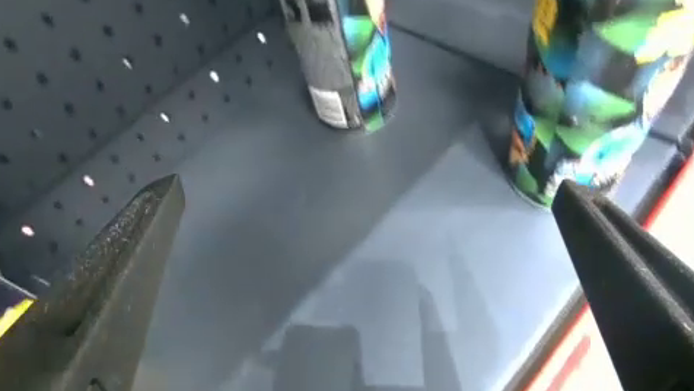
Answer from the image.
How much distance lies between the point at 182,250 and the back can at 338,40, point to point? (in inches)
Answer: 7.0 inches
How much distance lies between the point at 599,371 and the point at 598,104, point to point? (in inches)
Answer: 5.8 inches
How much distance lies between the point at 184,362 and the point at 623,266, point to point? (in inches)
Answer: 10.0 inches
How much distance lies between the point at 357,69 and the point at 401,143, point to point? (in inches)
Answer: 2.5 inches
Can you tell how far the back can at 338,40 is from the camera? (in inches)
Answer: 12.2 inches
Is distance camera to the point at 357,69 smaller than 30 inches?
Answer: yep
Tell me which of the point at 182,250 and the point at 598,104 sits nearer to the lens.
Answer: the point at 598,104
